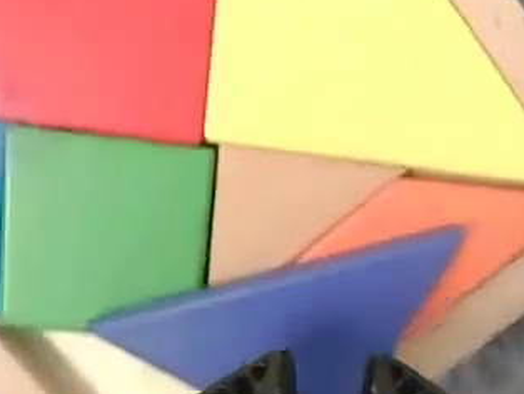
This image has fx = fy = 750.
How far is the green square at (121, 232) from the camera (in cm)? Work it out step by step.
Actual size ≈ 3.6 cm
Edges: (4, 226), (207, 237)
Size in the image = √((207 − 4)² + (237 − 226)²) = 203 px
Distance = focal length × actual size / size in the image = 750 × 3.6 / 203 = 13.3 cm
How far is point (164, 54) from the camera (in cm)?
13.2
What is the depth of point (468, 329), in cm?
14.8
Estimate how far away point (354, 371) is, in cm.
14.5
